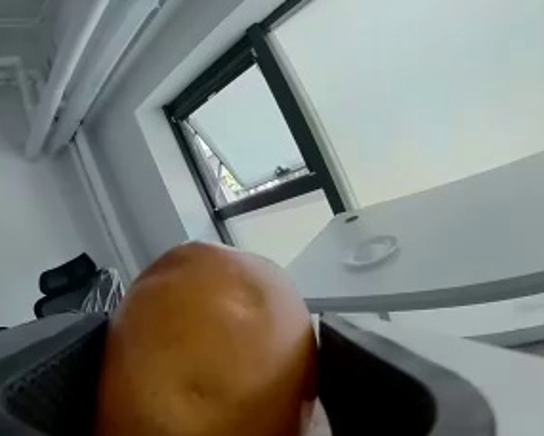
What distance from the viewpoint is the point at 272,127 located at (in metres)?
1.68

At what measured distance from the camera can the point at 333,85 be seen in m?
1.30

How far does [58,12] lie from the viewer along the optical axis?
1.52 meters

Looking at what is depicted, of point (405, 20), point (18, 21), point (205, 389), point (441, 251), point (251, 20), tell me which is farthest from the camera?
point (18, 21)

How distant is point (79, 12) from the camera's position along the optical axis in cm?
83.3

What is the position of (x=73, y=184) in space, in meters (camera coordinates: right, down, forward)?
(-1.683, -0.248, 2.071)

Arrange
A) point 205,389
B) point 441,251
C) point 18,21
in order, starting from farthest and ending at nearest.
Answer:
point 18,21
point 441,251
point 205,389

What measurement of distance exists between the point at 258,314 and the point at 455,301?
517 millimetres

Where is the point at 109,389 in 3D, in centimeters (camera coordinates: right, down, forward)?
(-4.8, 5.6, 7.6)

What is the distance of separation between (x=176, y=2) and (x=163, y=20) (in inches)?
5.29

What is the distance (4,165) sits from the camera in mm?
1648

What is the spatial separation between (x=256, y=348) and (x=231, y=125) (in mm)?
1840

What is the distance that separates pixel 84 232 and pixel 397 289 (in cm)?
236.9

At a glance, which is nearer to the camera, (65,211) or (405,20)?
(405,20)

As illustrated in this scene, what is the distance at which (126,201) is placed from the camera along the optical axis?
210.8 cm

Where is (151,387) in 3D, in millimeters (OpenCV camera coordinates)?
(-32, 49, 73)

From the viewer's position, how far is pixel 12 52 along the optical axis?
60.98 inches

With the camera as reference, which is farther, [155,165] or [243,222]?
[243,222]

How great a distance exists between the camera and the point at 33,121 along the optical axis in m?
1.44

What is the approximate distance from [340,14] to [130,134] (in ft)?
4.85

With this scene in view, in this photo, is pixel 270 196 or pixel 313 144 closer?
pixel 313 144

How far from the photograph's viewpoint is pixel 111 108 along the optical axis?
1745mm

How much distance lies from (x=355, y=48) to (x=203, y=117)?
109.7 cm
